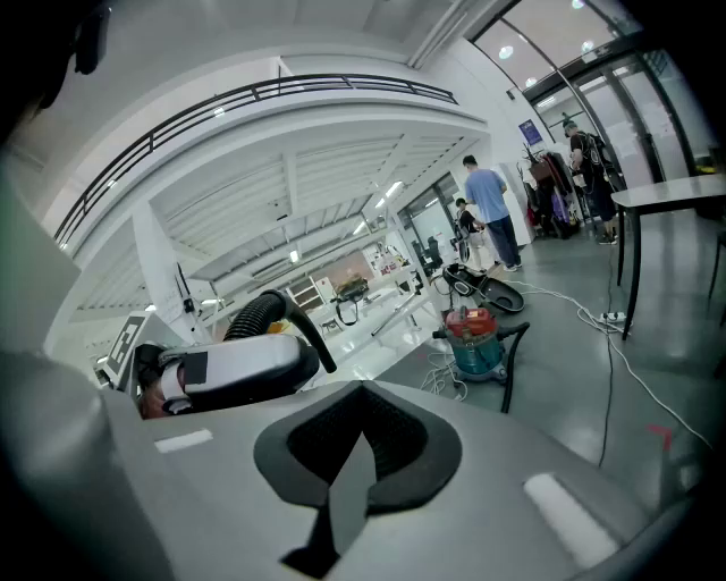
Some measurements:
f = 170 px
* **camera range to the surface at x=374, y=346 (metres):** 2.42
* **distance from camera to the surface at x=264, y=200 (metres):** 2.37
* **camera range to the surface at x=295, y=216 (metres):** 1.35
